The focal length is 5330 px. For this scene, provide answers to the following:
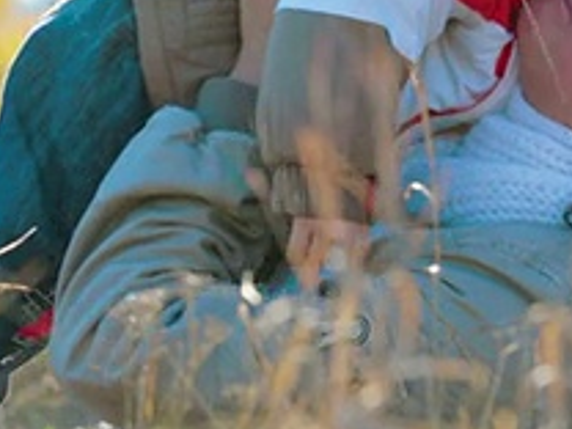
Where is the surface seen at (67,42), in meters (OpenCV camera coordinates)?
(-0.27, -0.21, 6.49)

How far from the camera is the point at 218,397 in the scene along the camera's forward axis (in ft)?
17.1

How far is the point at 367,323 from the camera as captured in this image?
5.35 metres

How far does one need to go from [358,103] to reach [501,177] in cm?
28

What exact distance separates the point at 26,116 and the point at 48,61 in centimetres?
7

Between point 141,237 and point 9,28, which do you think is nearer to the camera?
point 141,237

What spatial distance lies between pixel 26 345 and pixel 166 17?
0.44 meters

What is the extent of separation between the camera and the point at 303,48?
5.66 m

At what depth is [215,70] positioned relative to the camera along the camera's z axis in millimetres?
6369

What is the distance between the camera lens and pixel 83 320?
5476 mm

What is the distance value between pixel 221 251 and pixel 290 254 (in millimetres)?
138

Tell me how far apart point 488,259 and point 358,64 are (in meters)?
0.26

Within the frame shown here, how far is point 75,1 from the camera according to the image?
6.63 m

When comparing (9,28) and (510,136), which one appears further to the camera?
(9,28)

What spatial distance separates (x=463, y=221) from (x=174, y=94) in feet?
2.17

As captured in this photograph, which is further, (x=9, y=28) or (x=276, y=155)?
(x=9, y=28)

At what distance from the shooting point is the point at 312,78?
559cm

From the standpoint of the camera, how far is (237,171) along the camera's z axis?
572 centimetres

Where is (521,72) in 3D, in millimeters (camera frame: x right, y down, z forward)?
(269, -162, 6099)

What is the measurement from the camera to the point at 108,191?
5.68 metres

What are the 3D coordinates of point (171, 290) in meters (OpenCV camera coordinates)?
(-0.10, 0.07, 4.90)
